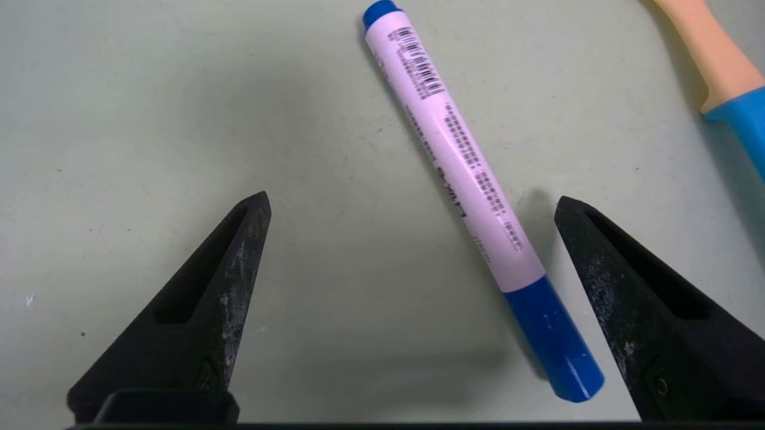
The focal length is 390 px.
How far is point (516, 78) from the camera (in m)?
0.14
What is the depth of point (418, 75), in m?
0.13
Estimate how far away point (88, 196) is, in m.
0.15
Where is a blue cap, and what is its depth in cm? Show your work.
Position in the image: (575, 377)
Endpoints: (527, 286), (587, 399)
Size in pixels = √((587 - 527)² + (399 - 286)²) = 128 px
Physical size ≈ 3.9 cm
Depth = focal length × physical size / size in pixels = 390 × 3.9 / 128 = 11.9 cm
